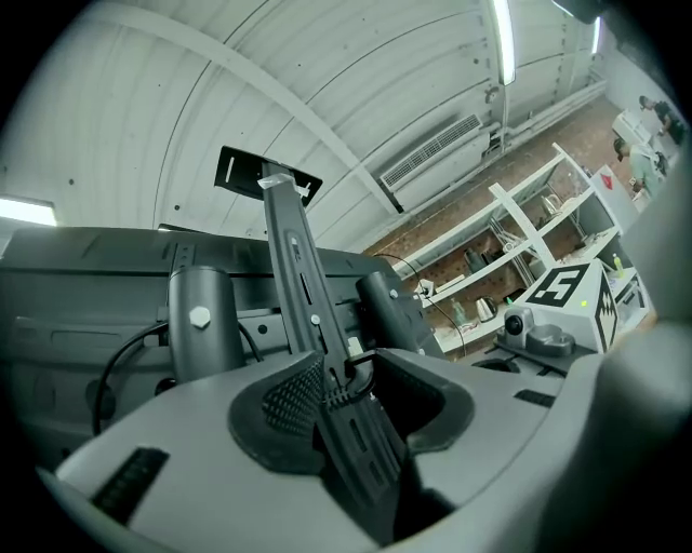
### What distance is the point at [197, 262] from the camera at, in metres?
0.21 meters

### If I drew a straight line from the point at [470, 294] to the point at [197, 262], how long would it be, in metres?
2.21 meters

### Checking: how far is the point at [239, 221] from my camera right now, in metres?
1.54 meters

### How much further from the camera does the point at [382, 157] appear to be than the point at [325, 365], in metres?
1.36 meters

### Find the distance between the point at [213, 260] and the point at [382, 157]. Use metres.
1.87 meters

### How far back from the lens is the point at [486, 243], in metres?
1.58 meters

